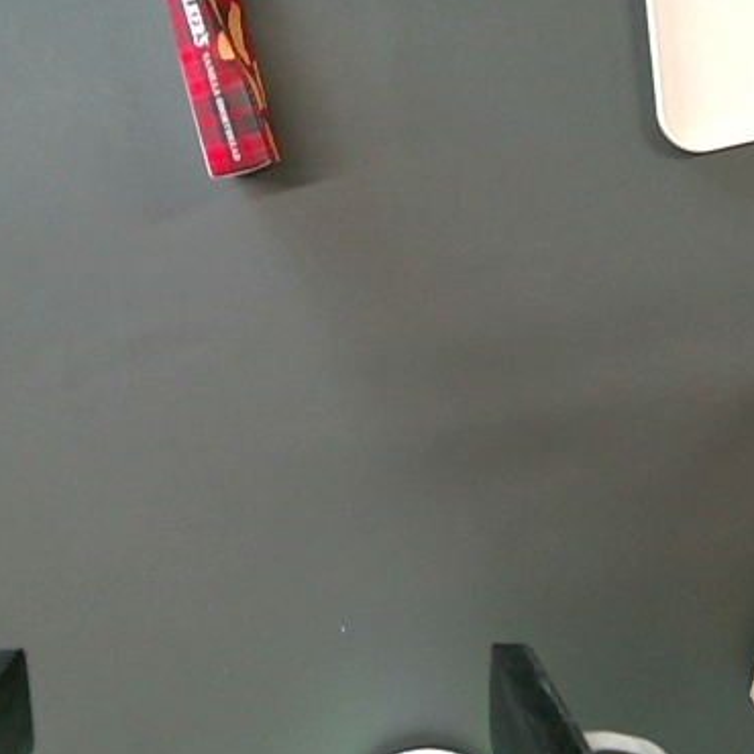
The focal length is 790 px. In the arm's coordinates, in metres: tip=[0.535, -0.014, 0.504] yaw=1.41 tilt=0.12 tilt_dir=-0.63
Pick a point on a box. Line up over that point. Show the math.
Box: at (219, 51)
Spot straight below the gripper: (324, 298)
Error right in the picture ≈ -0.062 m
Error up in the picture ≈ 0.171 m
Picture right, in the arm's axes = (cos(yaw), sin(yaw)) = (cos(1.41), sin(1.41)) = (0.160, 0.987)
Picture up, in the arm's axes = (-sin(yaw), cos(yaw)) = (-0.987, 0.160)
Move = error right × picture right + error up × picture up = -0.062 × (0.160, 0.987) + 0.171 × (-0.987, 0.160) = (-0.179, -0.034) m
New position = tip + move = (0.535, -0.014) + (-0.179, -0.034) = (0.356, -0.048) m
Distance to move = √((-0.179)² + (-0.034)²) = 0.182 m
Lined up already (within 0.02 m)? 0.182 ≥ 0.02, so no
